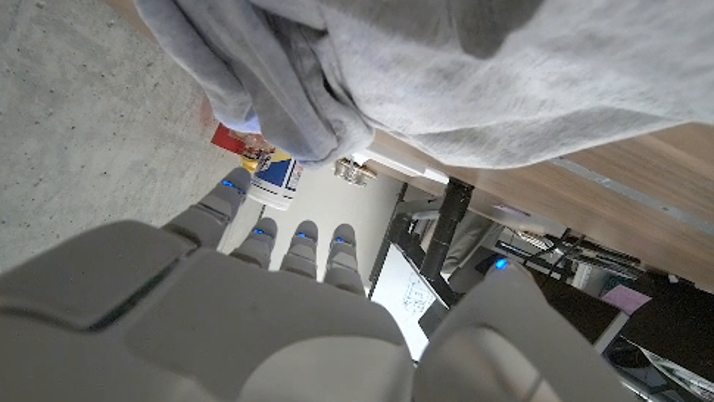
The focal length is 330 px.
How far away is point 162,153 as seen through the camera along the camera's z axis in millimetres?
613

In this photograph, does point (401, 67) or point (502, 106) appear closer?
point (401, 67)

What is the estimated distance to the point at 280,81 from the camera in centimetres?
13.9

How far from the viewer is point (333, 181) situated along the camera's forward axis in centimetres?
215.3

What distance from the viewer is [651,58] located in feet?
0.23

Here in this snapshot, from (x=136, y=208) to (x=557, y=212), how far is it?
69.7cm

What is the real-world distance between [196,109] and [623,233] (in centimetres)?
76.7

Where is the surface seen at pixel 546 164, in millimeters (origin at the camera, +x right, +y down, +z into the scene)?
(164, -30, 280)

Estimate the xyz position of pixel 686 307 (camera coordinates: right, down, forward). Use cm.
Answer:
(74.9, 22.2, 74.6)

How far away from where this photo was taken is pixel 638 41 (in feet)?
0.22

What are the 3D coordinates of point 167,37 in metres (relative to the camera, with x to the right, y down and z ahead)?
(-0.086, -0.069, 0.146)

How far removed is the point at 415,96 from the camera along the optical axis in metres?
0.13

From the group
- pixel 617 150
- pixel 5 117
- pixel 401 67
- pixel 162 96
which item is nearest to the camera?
pixel 401 67

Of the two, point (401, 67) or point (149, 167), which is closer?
point (401, 67)

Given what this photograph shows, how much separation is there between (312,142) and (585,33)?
11.7 cm

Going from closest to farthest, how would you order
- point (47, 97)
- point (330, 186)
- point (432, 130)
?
point (432, 130) → point (47, 97) → point (330, 186)

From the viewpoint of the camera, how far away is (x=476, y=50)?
0.09m

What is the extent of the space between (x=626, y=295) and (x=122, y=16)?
98.5 centimetres

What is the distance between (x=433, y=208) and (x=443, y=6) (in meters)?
0.55

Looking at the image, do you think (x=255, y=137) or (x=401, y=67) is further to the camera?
(x=255, y=137)

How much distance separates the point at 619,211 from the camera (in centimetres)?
33.1

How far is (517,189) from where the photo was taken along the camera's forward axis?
42.6cm

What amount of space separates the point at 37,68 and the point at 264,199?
17.90 inches
